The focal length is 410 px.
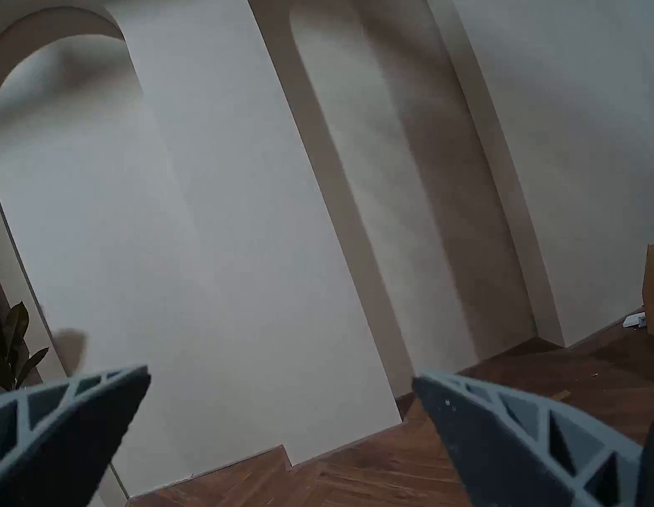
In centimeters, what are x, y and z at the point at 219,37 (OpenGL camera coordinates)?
(-39.2, 81.3, -145.6)

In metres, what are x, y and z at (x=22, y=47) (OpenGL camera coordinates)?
(-1.294, 0.901, -1.486)

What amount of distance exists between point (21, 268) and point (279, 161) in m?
1.187

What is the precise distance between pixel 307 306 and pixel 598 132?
58.13 inches

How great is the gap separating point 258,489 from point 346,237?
1.081 metres

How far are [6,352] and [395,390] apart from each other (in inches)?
63.70

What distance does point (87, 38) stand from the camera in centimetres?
153.2

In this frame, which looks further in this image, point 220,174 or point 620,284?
point 620,284

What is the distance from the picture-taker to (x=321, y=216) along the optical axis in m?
1.559

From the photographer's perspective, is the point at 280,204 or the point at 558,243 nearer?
the point at 280,204

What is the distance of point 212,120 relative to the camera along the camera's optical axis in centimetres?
147.1

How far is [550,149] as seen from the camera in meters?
1.702

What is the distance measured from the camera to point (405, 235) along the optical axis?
1.815 metres

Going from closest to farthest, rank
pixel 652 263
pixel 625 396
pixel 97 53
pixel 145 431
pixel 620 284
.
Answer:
pixel 625 396 → pixel 652 263 → pixel 97 53 → pixel 145 431 → pixel 620 284

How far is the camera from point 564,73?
5.579 ft

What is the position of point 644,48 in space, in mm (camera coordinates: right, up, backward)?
(1557, 987, -1780)

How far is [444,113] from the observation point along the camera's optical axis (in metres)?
1.813

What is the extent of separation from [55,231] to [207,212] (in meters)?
0.704

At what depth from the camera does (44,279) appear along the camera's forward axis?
1.569 meters

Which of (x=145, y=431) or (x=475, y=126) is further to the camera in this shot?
(x=475, y=126)

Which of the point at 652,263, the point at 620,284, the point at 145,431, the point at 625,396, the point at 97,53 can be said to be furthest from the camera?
the point at 620,284

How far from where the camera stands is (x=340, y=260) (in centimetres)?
157.9

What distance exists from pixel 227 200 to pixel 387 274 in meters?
0.768
